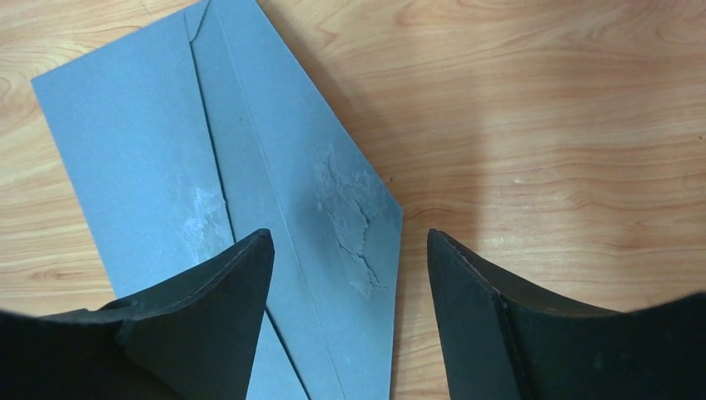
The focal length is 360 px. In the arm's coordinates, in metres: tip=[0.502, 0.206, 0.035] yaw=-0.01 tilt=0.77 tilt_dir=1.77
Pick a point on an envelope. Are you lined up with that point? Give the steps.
Envelope: pixel (209, 150)
Going straight down, the gripper lands at: (339, 237)
Gap right in the image ≈ -0.063 m
Gap up in the image ≈ 0.039 m
Image right, in the arm's axes = (cos(yaw), sin(yaw)) = (cos(-0.01), sin(-0.01)) = (1.000, -0.010)
Image up, in the arm's axes = (-sin(yaw), cos(yaw)) = (0.010, 1.000)
Move = gap right × image right + gap up × image up = -0.063 × (1.000, -0.010) + 0.039 × (0.010, 1.000) = (-0.063, 0.040) m
Goal = tip + move = (0.502, 0.206) + (-0.063, 0.040) = (0.439, 0.246) m
Distance to move = √((-0.063)² + 0.040²) = 0.075 m
Lined up (within 0.02 m)? 0.075 ≥ 0.02, so no
